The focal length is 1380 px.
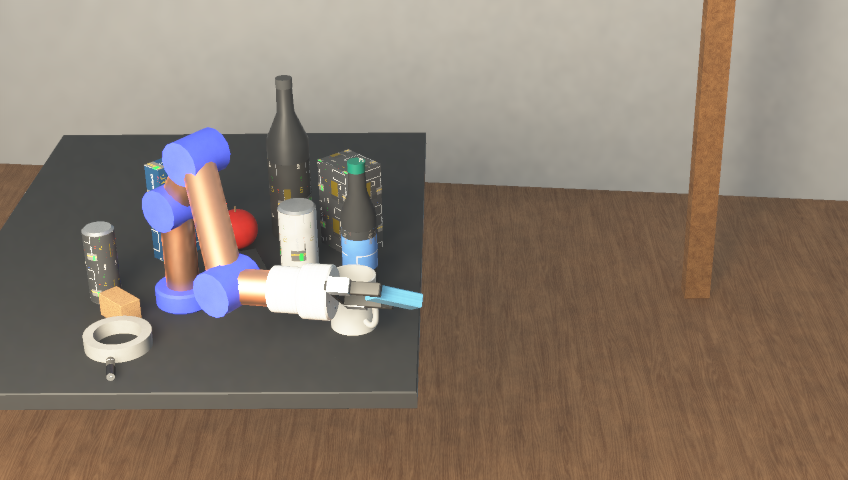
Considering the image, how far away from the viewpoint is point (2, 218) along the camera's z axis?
4523 mm

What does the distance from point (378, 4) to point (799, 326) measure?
66.63 inches

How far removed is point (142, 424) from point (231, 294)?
1498mm

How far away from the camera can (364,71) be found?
459.0 cm

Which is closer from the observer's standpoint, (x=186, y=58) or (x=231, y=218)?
(x=231, y=218)

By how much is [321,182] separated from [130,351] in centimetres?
49.6

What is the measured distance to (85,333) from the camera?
2181 millimetres

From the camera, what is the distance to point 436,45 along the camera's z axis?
14.812 ft

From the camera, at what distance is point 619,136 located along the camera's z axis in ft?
14.977

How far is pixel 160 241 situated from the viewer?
2438 mm

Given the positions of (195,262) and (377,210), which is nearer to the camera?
(195,262)

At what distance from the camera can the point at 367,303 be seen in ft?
6.812

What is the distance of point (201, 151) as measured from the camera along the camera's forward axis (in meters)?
2.129

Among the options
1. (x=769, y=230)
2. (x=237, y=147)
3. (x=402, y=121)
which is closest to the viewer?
(x=237, y=147)

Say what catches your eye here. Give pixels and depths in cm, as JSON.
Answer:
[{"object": "bottle", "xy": [358, 220], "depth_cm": 227.5}]

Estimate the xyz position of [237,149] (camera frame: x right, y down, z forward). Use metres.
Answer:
(-0.395, -0.192, 2.918)

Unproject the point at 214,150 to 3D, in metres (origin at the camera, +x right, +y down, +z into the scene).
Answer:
(-0.326, -0.139, 2.147)

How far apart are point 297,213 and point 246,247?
0.198 meters
